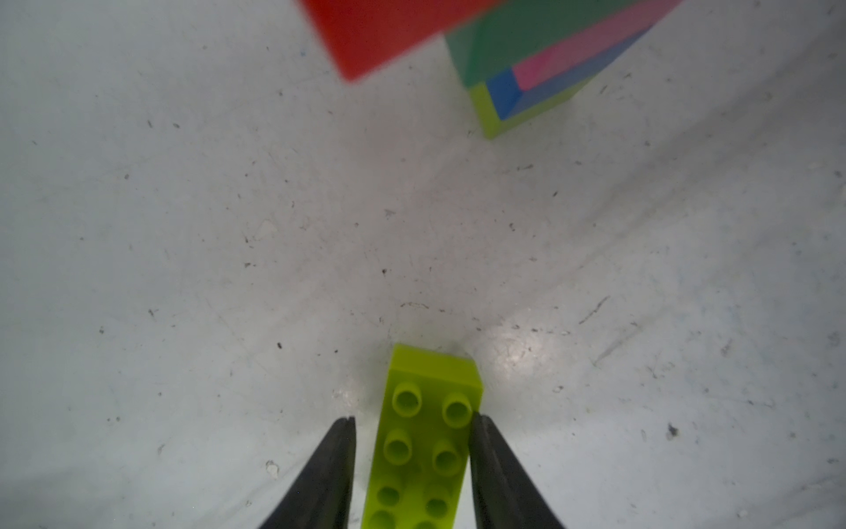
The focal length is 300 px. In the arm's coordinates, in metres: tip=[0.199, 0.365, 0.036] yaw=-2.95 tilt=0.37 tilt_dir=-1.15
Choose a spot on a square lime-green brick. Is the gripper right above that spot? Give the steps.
Square lime-green brick: at (433, 390)
Spot straight below the gripper: (413, 433)
Gap right in the image ~ 0.007 m
Gap up in the image ~ 0.013 m
Image right, in the arm's axes = (cos(yaw), sin(yaw)) = (cos(-2.95), sin(-2.95)) = (-0.982, -0.190)
Image up, in the arm's axes = (-sin(yaw), cos(yaw)) = (0.190, -0.982)
Move = gap right * image right + gap up * image up = 0.007 * (-0.982, -0.190) + 0.013 * (0.190, -0.982) = (-0.004, -0.014) m
Target = tip + move = (0.199, 0.365) + (-0.004, -0.014) = (0.195, 0.351) m
Distance to move = sqrt((-0.004)**2 + (-0.014)**2) = 0.015 m
Lined up (within 0.02 m)? 0.015 < 0.02, so yes
